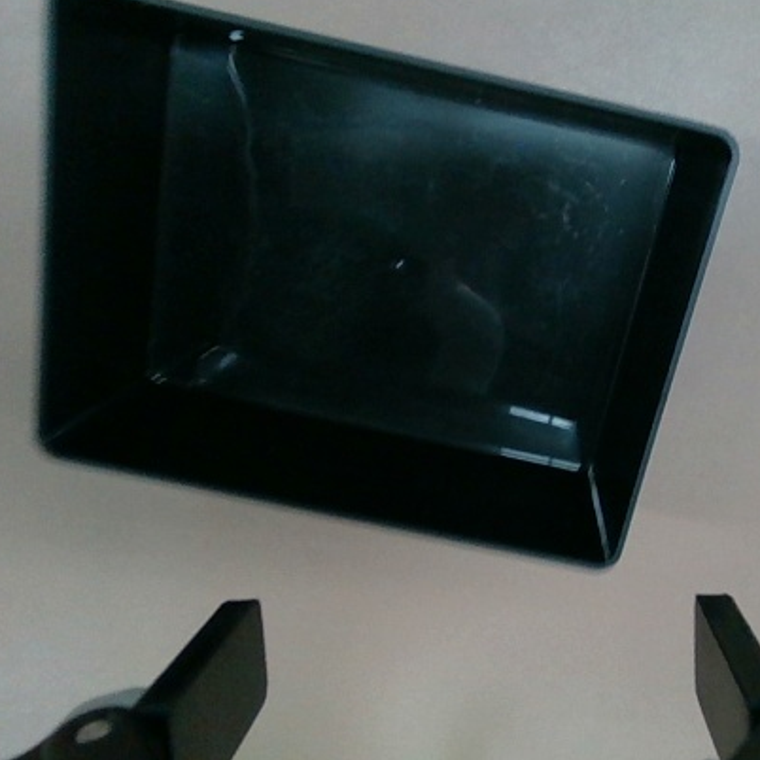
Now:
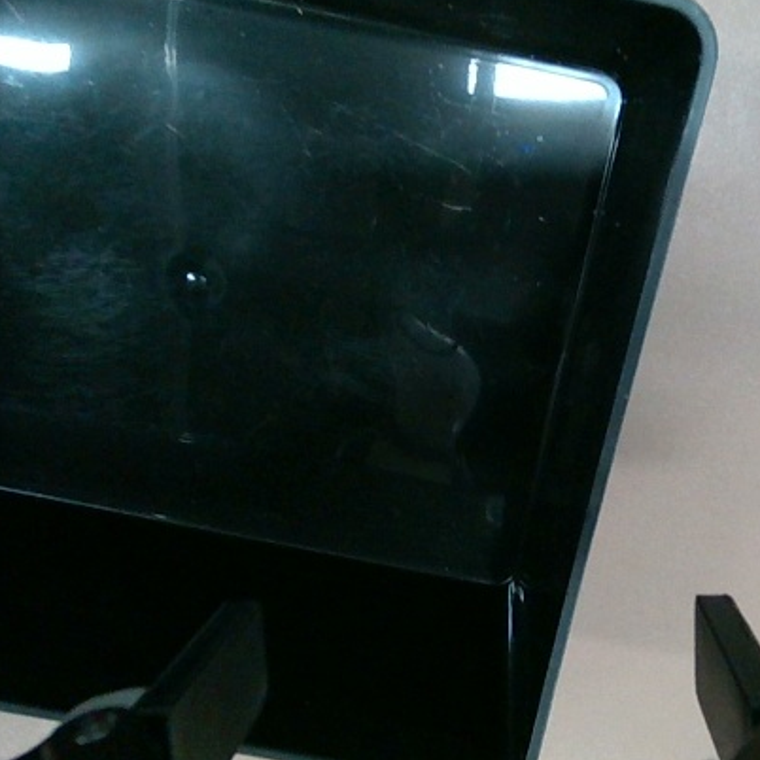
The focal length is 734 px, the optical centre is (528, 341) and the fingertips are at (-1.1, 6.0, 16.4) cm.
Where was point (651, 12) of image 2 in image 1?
[703, 136]
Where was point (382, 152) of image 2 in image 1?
[523, 187]
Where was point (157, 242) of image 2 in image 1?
[375, 241]
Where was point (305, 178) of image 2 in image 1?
[473, 203]
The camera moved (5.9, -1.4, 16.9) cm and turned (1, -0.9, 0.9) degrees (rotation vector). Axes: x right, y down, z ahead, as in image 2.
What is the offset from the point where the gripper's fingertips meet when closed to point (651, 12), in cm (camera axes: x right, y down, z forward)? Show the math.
Match in image 1: (703, 136)
Lens distortion: small
Corrected for the turn = (703, 136) rotated by (-1, 0.9, -0.9) degrees = (711, 146)
Shift in y = 146 − 12 = 134 px
Pixels from centre = 146 − 341 = -195 px
Depth = (focal length × move down − pixels from centre × move ahead) ÷ shift = (734 × (-1.4) − (-195) × 16.9) ÷ 134 = (-1027.6 − (-3295.5)) ÷ 134 = 2267.9 ÷ 134 = 16.9 cm
Right of the camera = (x − centre x) × depth ÷ focal length = (651 − 528) × 16.9 ÷ 734 = 2.8 cm
Down from the camera = (y − centre y) × depth ÷ focal length = (12 − 341) × 16.9 ÷ 734 = -7.6 cm
Offset = (right, down, depth) − fingertips = (2.8, -7.6, 16.9) − (-1.1, 6.0, 16.4) = (3.9, -13.6, 0.5) cm
Would closing now pinch that exact spot? no
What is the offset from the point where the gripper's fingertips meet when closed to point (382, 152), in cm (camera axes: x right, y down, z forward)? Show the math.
Match in image 1: (523, 187)
Lens distortion: small
Corrected for the turn = (523, 187) rotated by (-1, 0.9, -0.9) degrees = (532, 200)
Shift in x = 532 − 382 = 150 px
Pixels from centre = 532 − 528 = 4 px
Depth = (focal length × move right − pixels from centre × move ahead) ÷ shift = (734 × 5.9 − 4 × 16.9) ÷ 150 = (4330.6 − 67.6) ÷ 150 = 4263 ÷ 150 = 28.4 cm
Right of the camera = (x − centre x) × depth ÷ focal length = (382 − 528) × 28.4 ÷ 734 = -5.6 cm
Down from the camera = (y − centre y) × depth ÷ focal length = (152 − 341) × 28.4 ÷ 734 = -7.3 cm
Offset = (right, down, depth) − fingertips = (-5.6, -7.3, 28.4) − (-1.1, 6.0, 16.4) = (-4.5, -13.3, 12.0) cm
Would closing now pinch that exact spot? no
